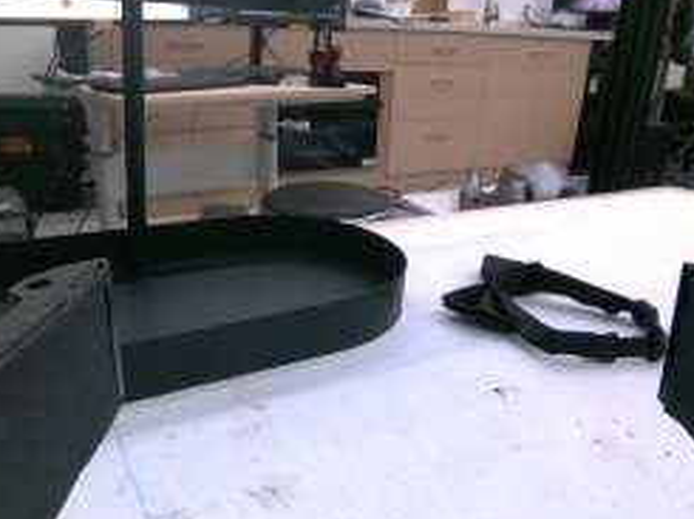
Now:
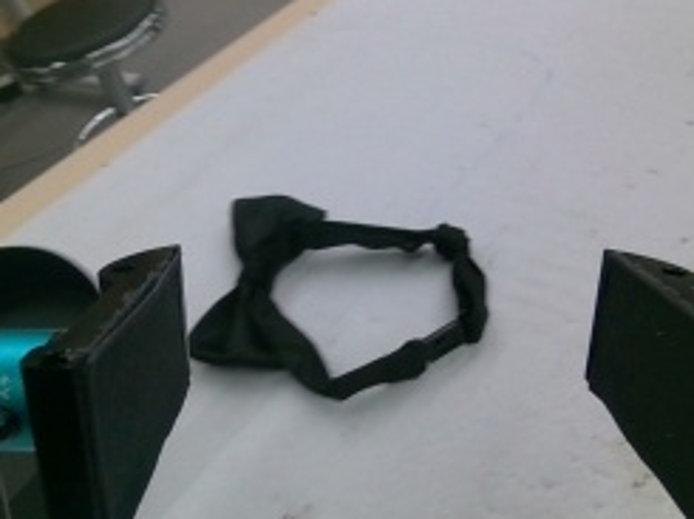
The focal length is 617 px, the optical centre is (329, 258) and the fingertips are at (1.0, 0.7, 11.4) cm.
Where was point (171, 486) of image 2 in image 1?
[416, 355]
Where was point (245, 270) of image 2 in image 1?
[494, 277]
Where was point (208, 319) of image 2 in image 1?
[463, 290]
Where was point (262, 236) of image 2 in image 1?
[508, 267]
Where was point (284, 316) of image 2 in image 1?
[519, 303]
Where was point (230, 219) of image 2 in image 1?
[483, 260]
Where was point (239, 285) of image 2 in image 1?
[489, 282]
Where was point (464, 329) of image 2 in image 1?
[648, 347]
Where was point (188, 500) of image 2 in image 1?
[430, 364]
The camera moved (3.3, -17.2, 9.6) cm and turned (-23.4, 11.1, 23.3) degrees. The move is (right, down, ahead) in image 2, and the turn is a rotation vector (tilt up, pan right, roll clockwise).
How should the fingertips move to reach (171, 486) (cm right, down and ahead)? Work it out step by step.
In image 1: (416, 355)
Lens distortion: small
Corrected for the turn = (416, 355) rotated by (23.4, -11.1, -23.3) degrees = (278, 86)
Parallax in y = 86 - 486 = -400 px
Pixels from centre = 86 - 258 = -172 px
Depth = (focal length · move down - pixels from centre · move ahead) / parallax = (617 · (-17.2) - (-172) · 9.6) / (-400) = (-10612.4 - (-1651.2)) / (-400) = -8961.2 / (-400) = 22.4 cm
Right of the camera = (x - centre x) · depth / focal length = (171 - 329) · 22.4 / 617 = -5.7 cm
Down from the camera = (y - centre y) · depth / focal length = (486 - 258) · 22.4 / 617 = 8.3 cm
Offset = (right, down, depth) - fingertips = (-5.7, 8.3, 22.4) - (1.0, 0.7, 11.4) = (-6.7, 7.6, 11.0) cm
Between the fingers? no
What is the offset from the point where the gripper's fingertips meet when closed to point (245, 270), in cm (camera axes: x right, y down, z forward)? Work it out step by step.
In image 1: (494, 277)
Lens distortion: small
Corrected for the turn = (494, 277) rotated by (23.4, -11.1, -23.3) degrees = (322, -25)
Parallax in y = -25 - 270 = -295 px
Pixels from centre = -25 - 258 = -283 px
Depth = (focal length · move down - pixels from centre · move ahead) / parallax = (617 · (-17.2) - (-283) · 9.6) / (-295) = (-10612.4 - (-2716.8)) / (-295) = -7895.6 / (-295) = 26.8 cm
Right of the camera = (x - centre x) · depth / focal length = (245 - 329) · 26.8 / 617 = -3.6 cm
Down from the camera = (y - centre y) · depth / focal length = (270 - 258) · 26.8 / 617 = 0.5 cm
Offset = (right, down, depth) - fingertips = (-3.6, 0.5, 26.8) - (1.0, 0.7, 11.4) = (-4.6, -0.2, 15.4) cm
Between the fingers? no
